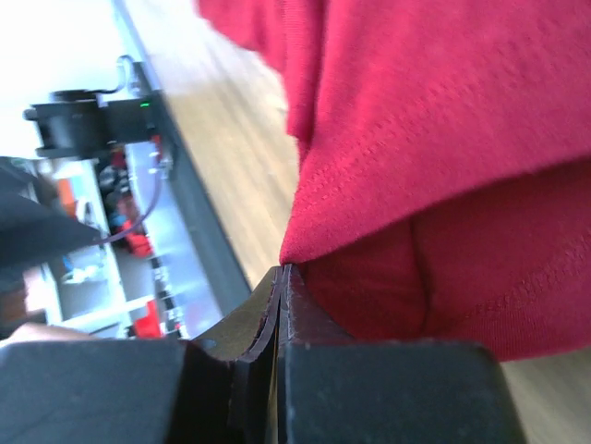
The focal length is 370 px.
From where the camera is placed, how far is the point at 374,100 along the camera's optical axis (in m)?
0.130

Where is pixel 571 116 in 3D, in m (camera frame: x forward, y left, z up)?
(0.089, -0.068, 0.027)

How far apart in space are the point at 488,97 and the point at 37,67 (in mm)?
840

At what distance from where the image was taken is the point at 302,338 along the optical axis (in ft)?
0.251

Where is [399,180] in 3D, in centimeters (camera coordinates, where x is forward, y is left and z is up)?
(12.4, -3.5, 1.5)

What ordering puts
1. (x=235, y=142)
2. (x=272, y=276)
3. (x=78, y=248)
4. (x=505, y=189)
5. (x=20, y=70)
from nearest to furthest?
(x=505, y=189) → (x=272, y=276) → (x=78, y=248) → (x=235, y=142) → (x=20, y=70)

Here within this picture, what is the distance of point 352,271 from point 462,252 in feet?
0.140

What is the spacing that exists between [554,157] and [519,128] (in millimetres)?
12

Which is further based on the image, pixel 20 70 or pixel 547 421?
pixel 20 70

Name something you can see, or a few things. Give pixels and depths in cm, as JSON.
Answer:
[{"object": "dark red t-shirt", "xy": [443, 139], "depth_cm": 11.3}]

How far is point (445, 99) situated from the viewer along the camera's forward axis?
0.362ft

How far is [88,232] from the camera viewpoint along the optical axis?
21.1 cm

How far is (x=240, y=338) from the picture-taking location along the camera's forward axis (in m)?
0.077

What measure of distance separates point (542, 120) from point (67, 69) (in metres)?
0.855

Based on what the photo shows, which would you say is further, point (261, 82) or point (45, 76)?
point (45, 76)

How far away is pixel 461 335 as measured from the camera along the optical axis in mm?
130

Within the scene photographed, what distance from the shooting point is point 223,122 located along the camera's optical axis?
30.8 centimetres

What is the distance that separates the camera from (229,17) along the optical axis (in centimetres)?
22.7
